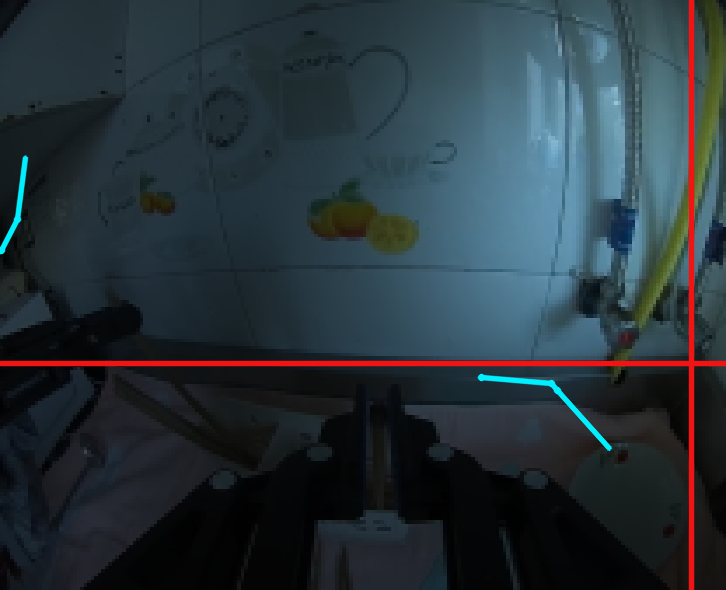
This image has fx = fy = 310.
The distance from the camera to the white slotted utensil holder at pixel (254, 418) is 10.3 inches.
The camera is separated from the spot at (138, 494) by 10.7 inches.
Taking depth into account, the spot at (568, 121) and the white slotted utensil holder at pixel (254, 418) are 15.2 inches apart.
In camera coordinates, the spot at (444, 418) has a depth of 12.6 inches.
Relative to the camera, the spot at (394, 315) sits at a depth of 12.3 inches.
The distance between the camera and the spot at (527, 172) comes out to 8.6 inches.
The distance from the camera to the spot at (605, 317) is 8.4 inches.
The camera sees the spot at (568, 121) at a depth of 7.3 inches.
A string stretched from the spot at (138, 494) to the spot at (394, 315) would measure 16.7 inches.
